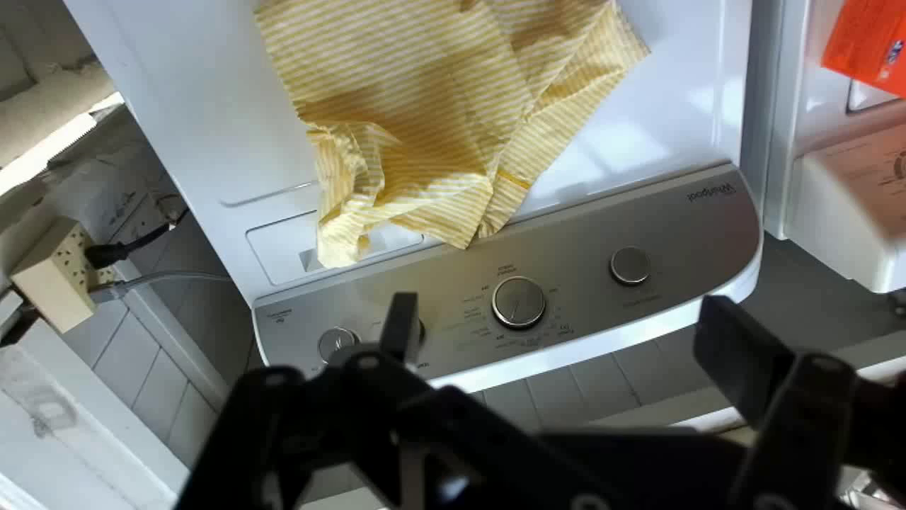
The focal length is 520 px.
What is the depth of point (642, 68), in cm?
64.0
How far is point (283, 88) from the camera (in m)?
0.591
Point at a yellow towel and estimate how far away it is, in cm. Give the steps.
Location: (448, 89)
Opposite edges: (309, 133), (611, 87)
Span in the image = sqrt((611 - 309)^2 + (133 - 87)^2) = 305 px
Actual span: about 36.7 cm
Distance = focal length * actual span / span in the image = 520 * 36.7 / 305 = 62.6 cm
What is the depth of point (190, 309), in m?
0.926
